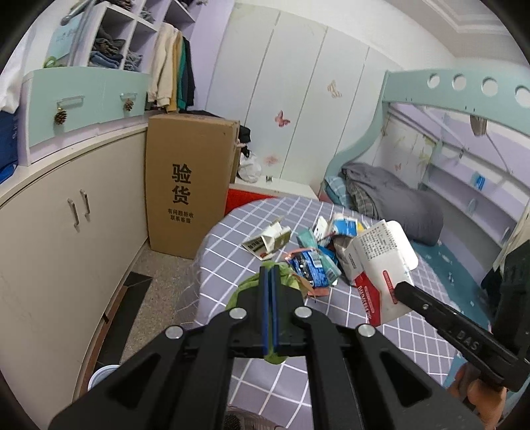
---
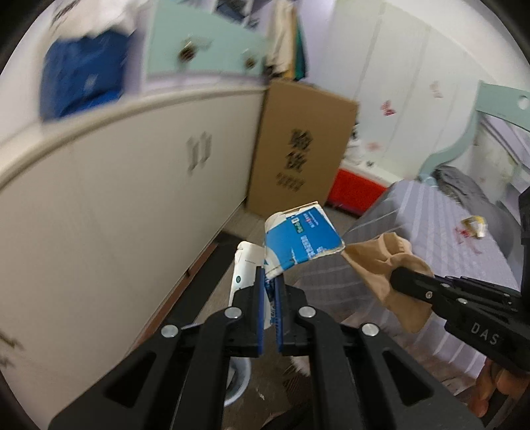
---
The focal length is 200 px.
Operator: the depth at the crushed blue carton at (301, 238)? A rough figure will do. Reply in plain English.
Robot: Close to 12 cm.
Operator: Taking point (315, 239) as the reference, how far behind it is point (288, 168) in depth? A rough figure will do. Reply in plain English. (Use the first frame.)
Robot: By about 133 cm.
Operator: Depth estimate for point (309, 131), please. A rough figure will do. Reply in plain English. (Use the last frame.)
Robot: The camera is 88 cm from point (309, 131).
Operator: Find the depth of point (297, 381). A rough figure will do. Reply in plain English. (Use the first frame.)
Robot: Roughly 16 cm from the viewpoint.
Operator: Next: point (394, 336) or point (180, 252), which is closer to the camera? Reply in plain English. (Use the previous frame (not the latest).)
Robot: It looks like point (394, 336) is nearer.
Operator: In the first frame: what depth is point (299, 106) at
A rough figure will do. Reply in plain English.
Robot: Somewhere near 142 cm.
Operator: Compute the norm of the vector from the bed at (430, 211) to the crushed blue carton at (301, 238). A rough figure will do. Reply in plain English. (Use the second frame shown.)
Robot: ~38 cm
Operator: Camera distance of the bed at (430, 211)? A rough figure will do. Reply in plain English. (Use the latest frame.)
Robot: The depth is 32 cm.
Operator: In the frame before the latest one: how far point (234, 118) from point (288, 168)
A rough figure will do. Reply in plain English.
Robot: 63 cm or so.
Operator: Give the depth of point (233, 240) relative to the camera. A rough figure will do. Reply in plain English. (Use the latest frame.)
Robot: That's 110 cm.
